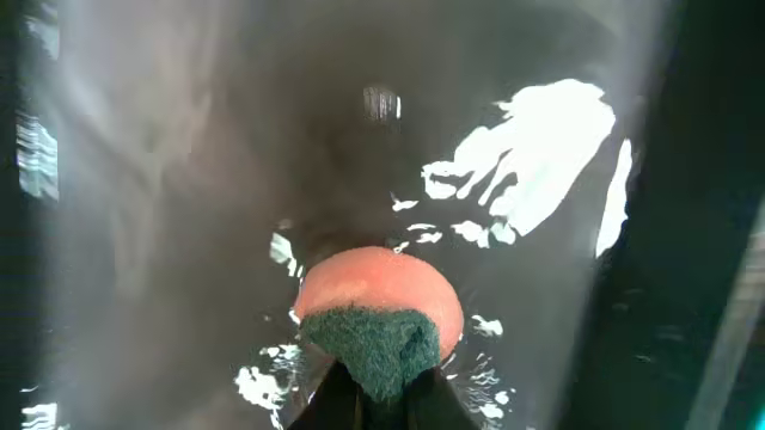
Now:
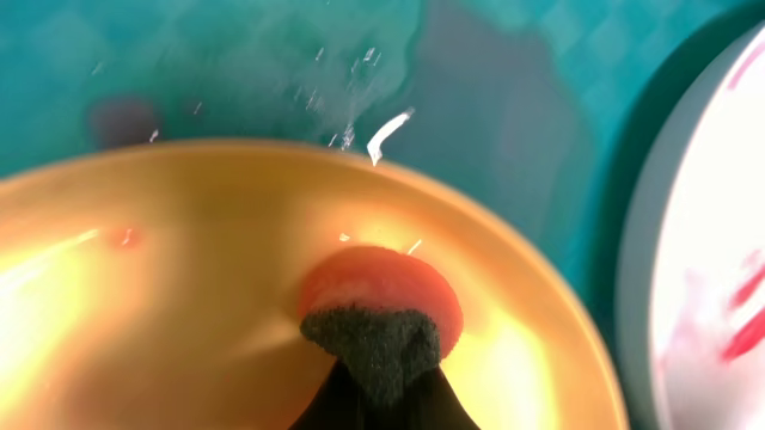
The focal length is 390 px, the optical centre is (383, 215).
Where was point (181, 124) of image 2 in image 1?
out of view
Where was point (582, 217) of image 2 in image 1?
out of view
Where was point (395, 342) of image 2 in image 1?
on the gripper
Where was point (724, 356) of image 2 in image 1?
out of view
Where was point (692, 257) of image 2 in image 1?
out of view
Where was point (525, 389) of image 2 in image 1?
out of view
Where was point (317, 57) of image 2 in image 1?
out of view
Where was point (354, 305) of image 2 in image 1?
moved
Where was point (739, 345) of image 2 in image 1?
out of view
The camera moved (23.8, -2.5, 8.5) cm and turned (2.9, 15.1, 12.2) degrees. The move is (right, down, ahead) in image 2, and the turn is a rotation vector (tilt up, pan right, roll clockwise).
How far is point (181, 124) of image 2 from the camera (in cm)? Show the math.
Same point in image 1: out of view, so can't triangulate
Depth: about 8.3 cm
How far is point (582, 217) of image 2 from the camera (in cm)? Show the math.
Same point in image 1: out of view, so can't triangulate
Depth: about 11.1 cm
